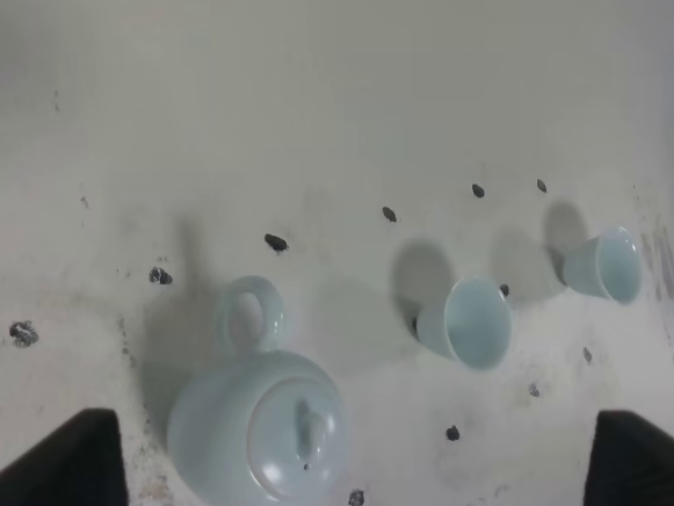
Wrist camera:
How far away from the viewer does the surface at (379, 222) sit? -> 17.7 in.
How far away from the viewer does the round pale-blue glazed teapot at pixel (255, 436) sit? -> 11.8 in.
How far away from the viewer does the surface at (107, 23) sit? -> 14.1 in.
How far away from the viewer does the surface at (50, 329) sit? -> 12.4 in.
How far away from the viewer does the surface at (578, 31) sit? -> 25.2 in.
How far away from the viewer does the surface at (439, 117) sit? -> 19.8 in.
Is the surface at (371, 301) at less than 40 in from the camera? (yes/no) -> Yes.
